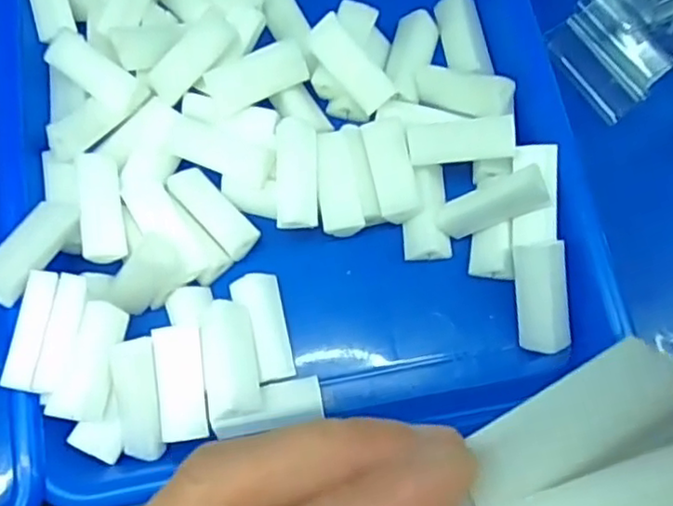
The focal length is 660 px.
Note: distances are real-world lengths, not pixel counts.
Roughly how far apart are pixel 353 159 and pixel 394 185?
2.2 cm

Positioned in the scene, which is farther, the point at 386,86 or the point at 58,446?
the point at 386,86

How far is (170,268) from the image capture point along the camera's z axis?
0.896 feet

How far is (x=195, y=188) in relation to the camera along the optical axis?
30.1 cm

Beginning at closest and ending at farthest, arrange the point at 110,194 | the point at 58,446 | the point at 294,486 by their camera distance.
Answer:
the point at 294,486, the point at 58,446, the point at 110,194

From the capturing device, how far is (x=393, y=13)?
13.19 inches

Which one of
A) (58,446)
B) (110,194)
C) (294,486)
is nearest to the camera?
(294,486)

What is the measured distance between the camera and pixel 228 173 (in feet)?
0.99

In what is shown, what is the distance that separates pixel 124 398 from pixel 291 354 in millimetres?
70

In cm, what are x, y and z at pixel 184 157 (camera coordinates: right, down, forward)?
(-7.0, -4.4, 30.5)

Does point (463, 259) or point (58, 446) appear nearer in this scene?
point (58, 446)

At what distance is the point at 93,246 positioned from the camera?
0.28m

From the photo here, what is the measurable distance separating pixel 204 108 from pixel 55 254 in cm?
9.4

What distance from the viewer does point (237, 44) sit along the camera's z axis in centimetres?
30.8

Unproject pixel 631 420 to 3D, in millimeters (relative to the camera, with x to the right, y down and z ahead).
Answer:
(53, 30, 119)

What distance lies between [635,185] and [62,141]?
0.886 feet

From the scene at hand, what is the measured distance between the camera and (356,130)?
30.2 cm

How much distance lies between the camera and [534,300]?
0.28 meters

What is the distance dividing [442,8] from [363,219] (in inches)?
4.84

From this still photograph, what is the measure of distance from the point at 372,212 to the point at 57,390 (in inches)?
5.73

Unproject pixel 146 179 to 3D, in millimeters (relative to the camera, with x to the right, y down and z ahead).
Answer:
(-85, -33, 296)

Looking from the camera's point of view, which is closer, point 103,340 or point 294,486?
point 294,486

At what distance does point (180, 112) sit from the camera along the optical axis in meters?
0.31
